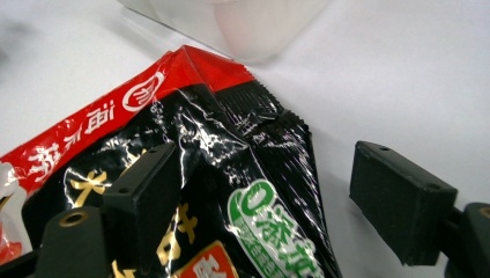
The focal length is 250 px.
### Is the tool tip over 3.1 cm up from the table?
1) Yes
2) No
2

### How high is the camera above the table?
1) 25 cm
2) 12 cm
2

